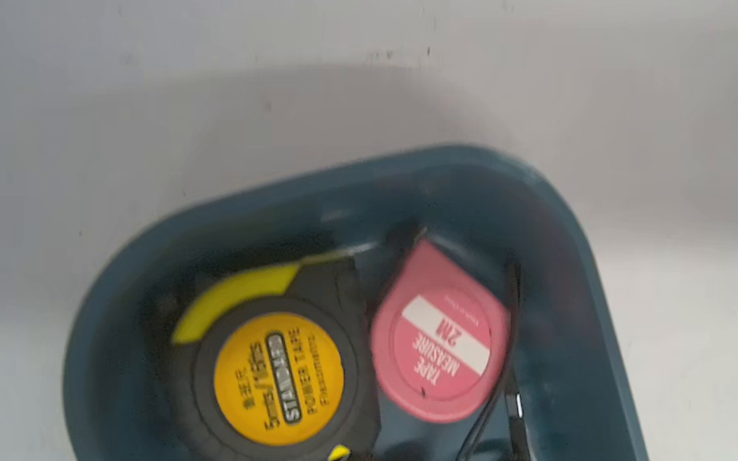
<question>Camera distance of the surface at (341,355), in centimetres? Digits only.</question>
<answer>19.3</answer>
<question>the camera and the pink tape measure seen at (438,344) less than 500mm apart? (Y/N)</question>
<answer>Y</answer>
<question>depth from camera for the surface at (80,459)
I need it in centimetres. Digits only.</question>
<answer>14.8</answer>
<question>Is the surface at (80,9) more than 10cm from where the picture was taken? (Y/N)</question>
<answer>Y</answer>
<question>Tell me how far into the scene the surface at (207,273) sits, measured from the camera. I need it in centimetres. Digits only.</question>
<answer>20.8</answer>
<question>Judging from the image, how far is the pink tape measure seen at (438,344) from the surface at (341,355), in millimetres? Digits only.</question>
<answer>42</answer>
